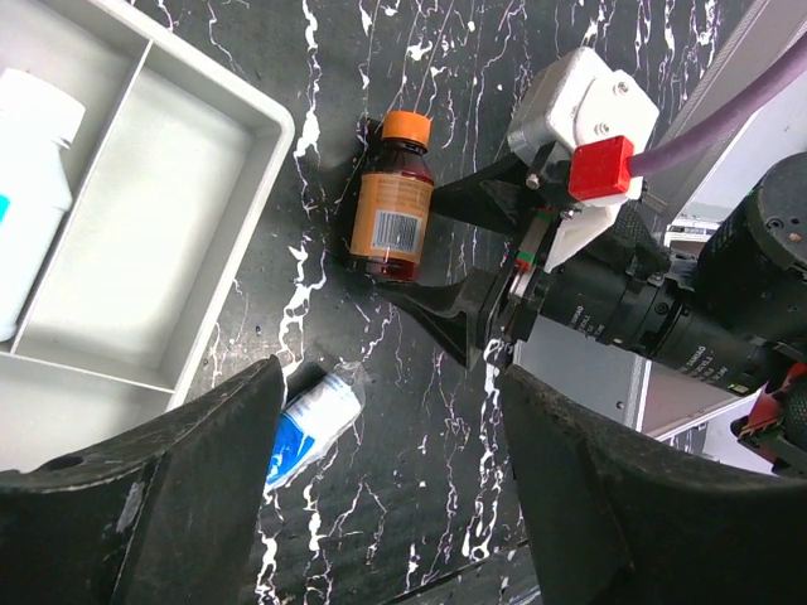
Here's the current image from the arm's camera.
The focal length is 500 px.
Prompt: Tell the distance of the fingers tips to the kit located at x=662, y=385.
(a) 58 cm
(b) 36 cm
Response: b

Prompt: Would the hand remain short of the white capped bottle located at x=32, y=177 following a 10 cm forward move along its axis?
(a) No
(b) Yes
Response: a

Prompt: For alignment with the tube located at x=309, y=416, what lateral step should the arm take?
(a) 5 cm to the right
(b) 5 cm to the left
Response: b

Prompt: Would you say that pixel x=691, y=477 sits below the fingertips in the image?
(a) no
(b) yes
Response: b

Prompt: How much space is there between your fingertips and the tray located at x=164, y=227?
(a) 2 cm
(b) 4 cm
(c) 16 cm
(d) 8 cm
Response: c

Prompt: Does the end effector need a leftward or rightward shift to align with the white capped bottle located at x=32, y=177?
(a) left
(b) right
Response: a

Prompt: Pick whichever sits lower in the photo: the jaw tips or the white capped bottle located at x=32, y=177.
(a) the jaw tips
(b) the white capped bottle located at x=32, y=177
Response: a

